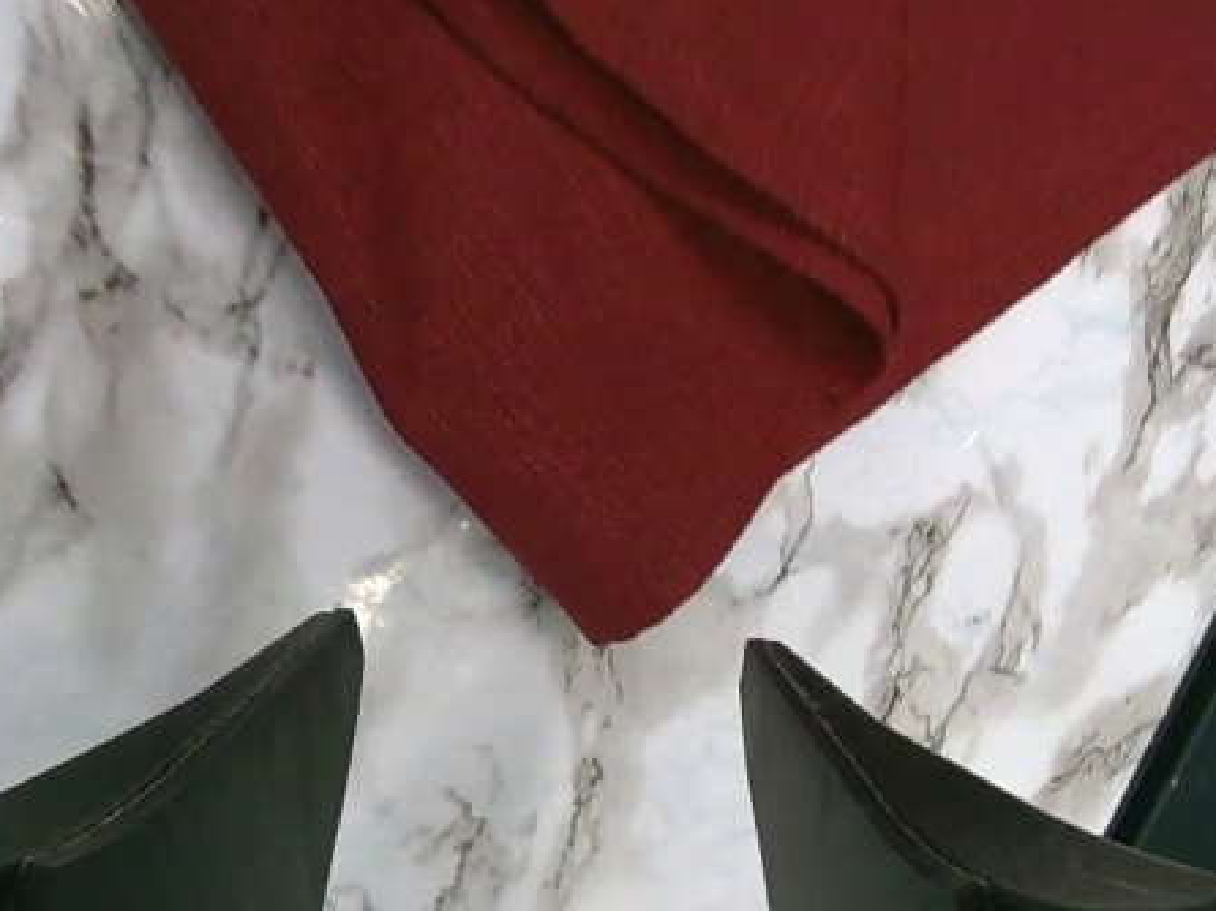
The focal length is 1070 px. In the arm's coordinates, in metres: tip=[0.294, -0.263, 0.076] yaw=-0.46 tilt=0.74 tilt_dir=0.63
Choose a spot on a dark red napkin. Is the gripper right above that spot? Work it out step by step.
Dark red napkin: at (644, 162)
Going straight down, the gripper lands at: (434, 567)
Offset right in the picture ~ 0.036 m
Offset up in the picture ~ 0.073 m
Picture right, in the arm's axes = (cos(yaw), sin(yaw)) = (cos(-0.46), sin(-0.46)) = (0.896, -0.444)
Picture up, in the arm's axes = (-sin(yaw), cos(yaw)) = (0.444, 0.896)
Move = offset right * picture right + offset up * picture up = 0.036 * (0.896, -0.444) + 0.073 * (0.444, 0.896) = (0.065, 0.049) m
New position = tip + move = (0.294, -0.263) + (0.065, 0.049) = (0.359, -0.214) m
Length of the move = sqrt(0.065**2 + 0.049**2) = 0.081 m
Lined up (within 0.02 m)? 0.081 >= 0.02, so no
